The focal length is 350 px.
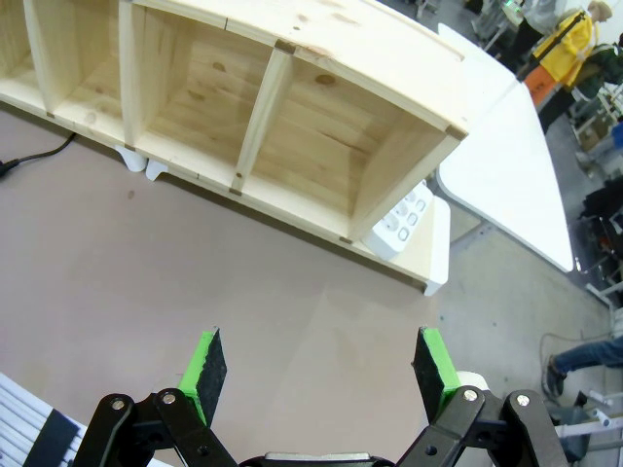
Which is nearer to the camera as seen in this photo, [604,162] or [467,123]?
[467,123]

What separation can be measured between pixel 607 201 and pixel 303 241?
3.140 meters

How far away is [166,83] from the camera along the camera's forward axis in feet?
1.632

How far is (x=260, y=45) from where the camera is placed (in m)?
0.493

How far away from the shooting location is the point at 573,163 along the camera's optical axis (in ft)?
11.027

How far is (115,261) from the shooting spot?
47.5 cm

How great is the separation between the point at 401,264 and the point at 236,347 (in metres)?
0.307

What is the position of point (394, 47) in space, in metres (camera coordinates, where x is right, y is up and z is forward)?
(0.096, 0.225, 0.357)

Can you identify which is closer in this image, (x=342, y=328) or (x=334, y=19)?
(x=334, y=19)

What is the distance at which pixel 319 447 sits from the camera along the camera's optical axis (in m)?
0.463

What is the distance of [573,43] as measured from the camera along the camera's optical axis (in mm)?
2153

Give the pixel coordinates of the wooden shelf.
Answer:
(293, 97)

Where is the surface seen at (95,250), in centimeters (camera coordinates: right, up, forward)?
(-33.0, -1.3, 46.9)

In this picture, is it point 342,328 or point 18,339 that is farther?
point 342,328

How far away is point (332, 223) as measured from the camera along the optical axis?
55.7 centimetres

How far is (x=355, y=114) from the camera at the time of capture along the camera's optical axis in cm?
56.4

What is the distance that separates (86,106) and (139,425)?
596mm

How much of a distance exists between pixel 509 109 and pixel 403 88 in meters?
1.239
